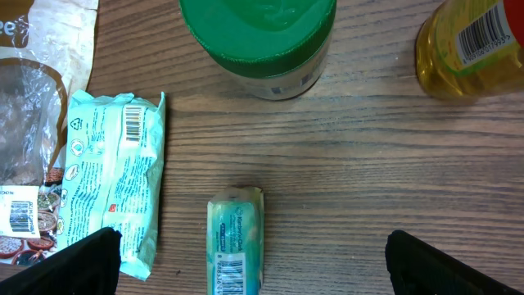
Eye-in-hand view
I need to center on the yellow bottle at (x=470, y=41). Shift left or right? right
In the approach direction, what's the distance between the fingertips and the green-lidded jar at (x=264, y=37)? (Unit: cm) 4.2 centimetres
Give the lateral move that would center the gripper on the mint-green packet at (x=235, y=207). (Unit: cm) left by 1.3 centimetres
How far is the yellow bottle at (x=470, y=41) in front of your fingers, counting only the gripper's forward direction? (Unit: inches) 2.3 inches
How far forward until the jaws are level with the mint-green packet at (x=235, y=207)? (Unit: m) 0.042 metres
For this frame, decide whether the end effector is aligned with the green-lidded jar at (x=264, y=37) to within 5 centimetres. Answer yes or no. no
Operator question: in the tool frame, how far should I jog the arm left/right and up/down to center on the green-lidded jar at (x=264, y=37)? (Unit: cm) right by 0.2 centimetres, up by 6.7 centimetres
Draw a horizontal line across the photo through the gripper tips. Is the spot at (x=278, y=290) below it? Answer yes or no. yes
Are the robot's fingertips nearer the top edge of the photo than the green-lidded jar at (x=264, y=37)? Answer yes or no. no
